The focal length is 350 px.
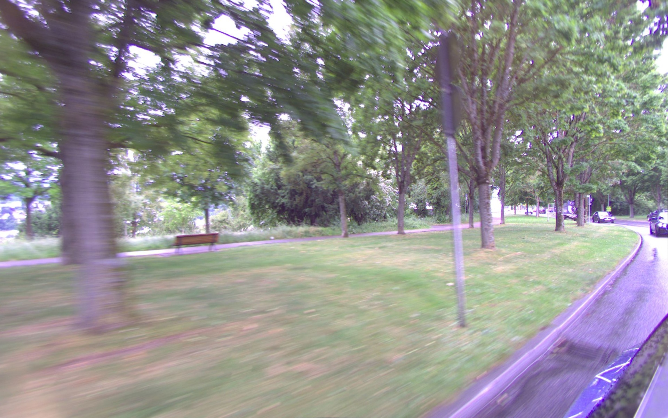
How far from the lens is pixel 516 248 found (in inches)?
448

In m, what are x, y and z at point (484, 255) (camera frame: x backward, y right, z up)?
(-9.52, 4.26, -1.35)

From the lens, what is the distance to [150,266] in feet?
27.0

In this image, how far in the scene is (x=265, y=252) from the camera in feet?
36.2

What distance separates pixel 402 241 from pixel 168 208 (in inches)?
1022

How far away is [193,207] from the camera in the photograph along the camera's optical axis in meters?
20.6

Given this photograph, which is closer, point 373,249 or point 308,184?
point 373,249

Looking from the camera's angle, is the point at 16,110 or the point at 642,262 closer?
the point at 16,110

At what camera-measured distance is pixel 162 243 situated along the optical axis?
17.0m

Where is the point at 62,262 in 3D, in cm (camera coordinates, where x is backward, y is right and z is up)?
(-872, -675, -139)

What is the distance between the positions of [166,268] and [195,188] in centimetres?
1231

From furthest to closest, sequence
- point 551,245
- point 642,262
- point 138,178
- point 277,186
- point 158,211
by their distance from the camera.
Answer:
point 158,211 → point 277,186 → point 138,178 → point 551,245 → point 642,262

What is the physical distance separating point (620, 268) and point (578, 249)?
123 inches

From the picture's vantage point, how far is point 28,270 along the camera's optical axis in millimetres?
10523

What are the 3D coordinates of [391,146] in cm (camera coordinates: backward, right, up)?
(-1951, 351, 320)

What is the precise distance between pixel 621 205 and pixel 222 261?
84.2m

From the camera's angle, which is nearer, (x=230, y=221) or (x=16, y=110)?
(x=16, y=110)

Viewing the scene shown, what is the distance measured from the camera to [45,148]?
913 cm

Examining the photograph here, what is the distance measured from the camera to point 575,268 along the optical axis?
812cm

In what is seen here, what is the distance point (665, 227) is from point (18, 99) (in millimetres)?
29707

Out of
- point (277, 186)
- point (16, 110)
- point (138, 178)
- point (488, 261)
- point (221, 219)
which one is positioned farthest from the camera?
point (221, 219)

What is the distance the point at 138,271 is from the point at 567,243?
14.3 metres

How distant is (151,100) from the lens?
153 inches
